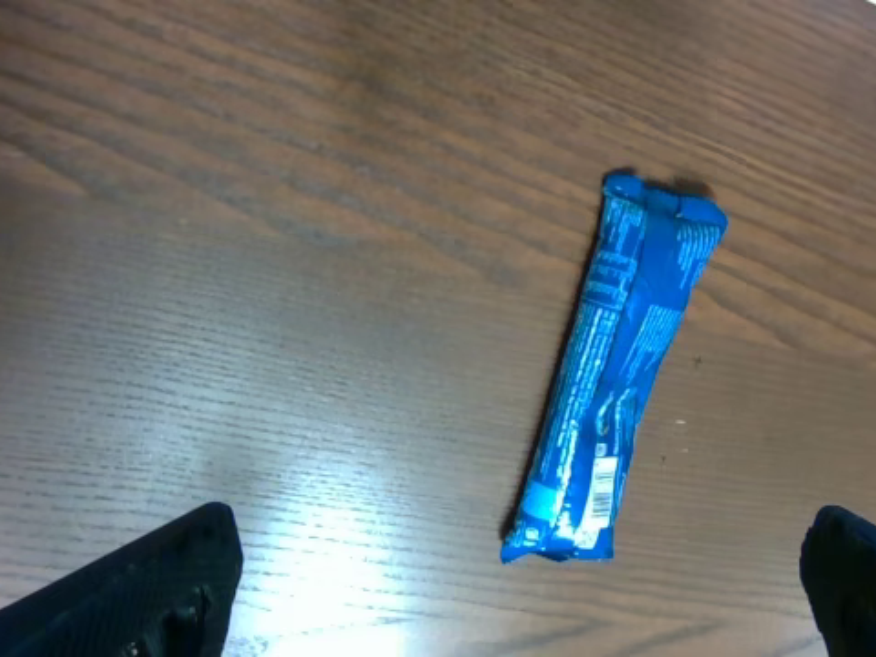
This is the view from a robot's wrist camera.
(1) Is the long blue foil bar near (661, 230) less than 10 inches from where the fingers end? Yes or no?
Solution: Yes
